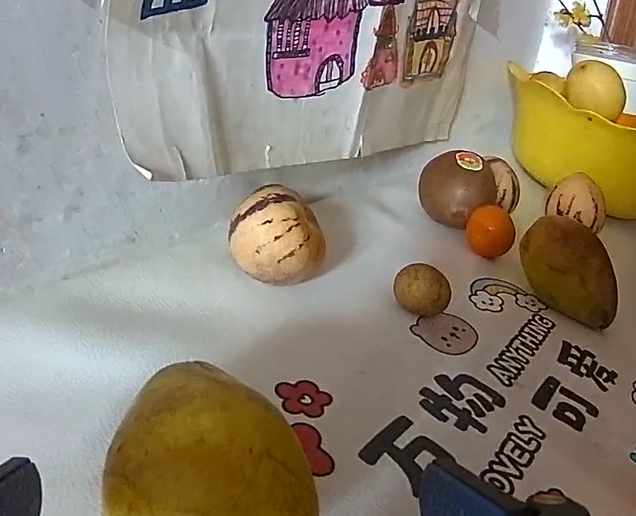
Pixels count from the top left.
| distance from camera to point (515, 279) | 36.9 centimetres |
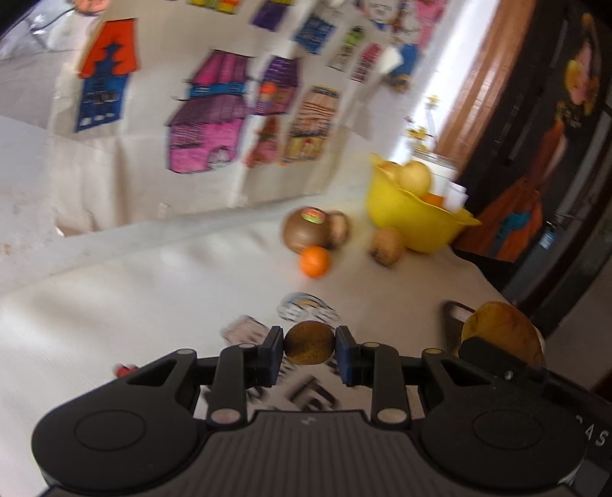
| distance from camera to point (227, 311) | 22.7 centimetres |
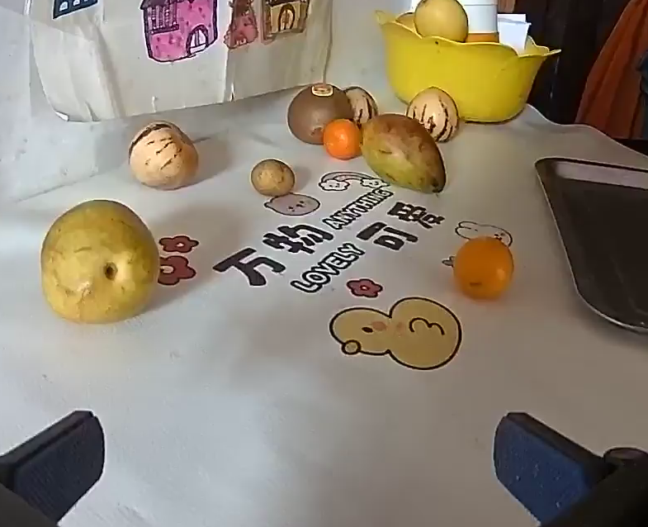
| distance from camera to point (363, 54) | 71.4 centimetres |
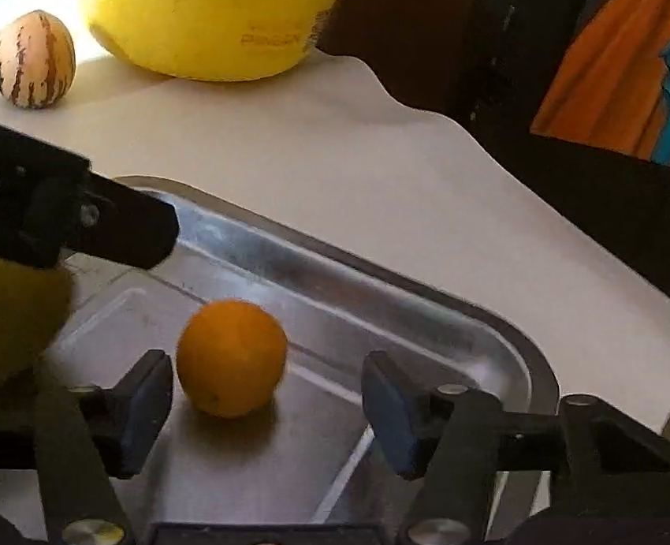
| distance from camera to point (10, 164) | 8.0 centimetres |
